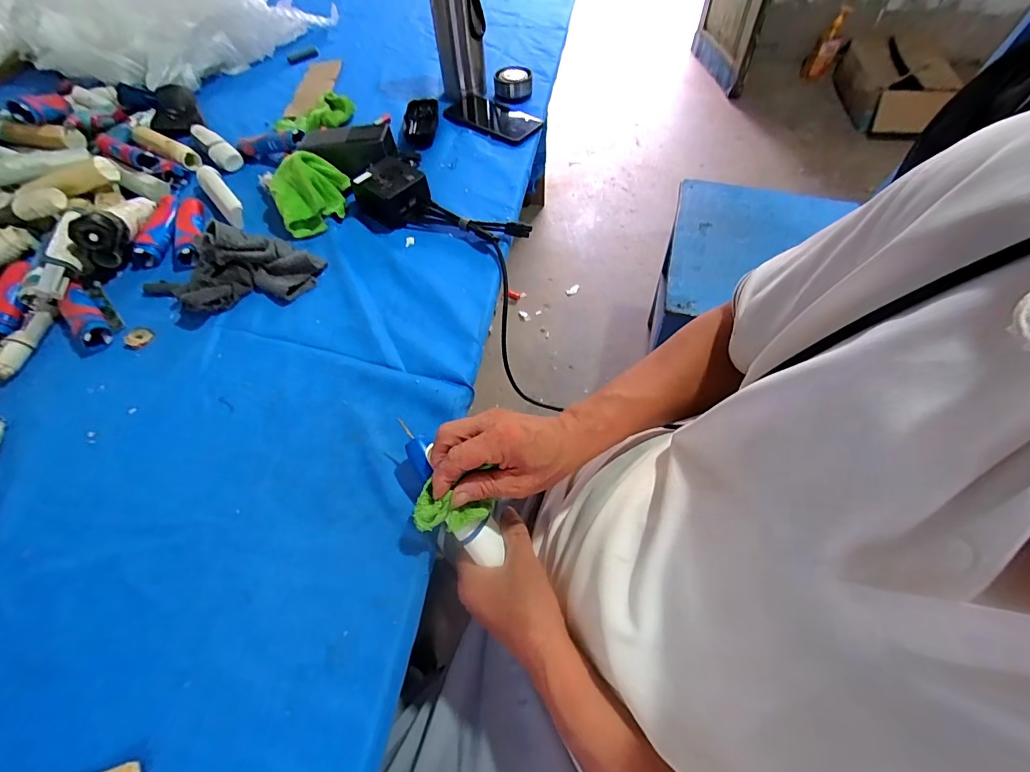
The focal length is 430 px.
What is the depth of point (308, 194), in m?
0.548
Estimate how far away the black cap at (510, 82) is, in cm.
75.5
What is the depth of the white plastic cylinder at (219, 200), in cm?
60.9
